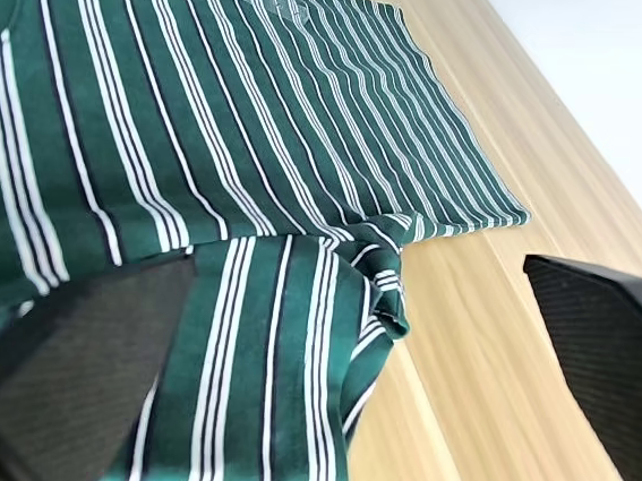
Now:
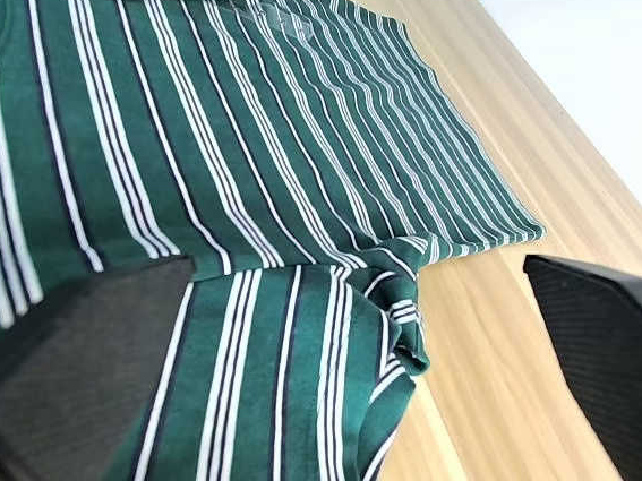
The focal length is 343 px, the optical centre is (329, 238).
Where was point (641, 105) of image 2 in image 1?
[633, 97]
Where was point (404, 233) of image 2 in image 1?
[391, 211]
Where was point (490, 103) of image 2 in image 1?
[485, 92]
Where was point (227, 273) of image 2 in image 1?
[223, 238]
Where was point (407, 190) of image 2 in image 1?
[396, 172]
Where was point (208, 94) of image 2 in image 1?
[206, 73]
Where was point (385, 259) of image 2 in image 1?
[371, 234]
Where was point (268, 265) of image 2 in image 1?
[262, 233]
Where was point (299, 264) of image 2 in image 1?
[290, 234]
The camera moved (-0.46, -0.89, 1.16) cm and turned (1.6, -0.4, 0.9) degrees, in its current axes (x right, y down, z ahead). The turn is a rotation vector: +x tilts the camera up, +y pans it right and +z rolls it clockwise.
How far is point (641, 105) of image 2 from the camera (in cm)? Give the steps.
In image 1: (633, 97)
Lens distortion: small
With the camera's turn undone = (633, 97) rotated by (-1.6, 0.4, -0.9) degrees = (632, 103)
Shift in x = 632 - 641 = -9 px, too small to triangulate
Estimated depth ≈ 55.9 cm
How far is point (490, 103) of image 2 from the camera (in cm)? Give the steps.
In image 1: (485, 92)
Lens distortion: small
With the camera's turn undone = (485, 92) rotated by (-1.6, 0.4, -0.9) degrees = (484, 100)
Shift in x = 484 - 490 = -6 px, too small to triangulate
Estimated depth ≈ 49.7 cm
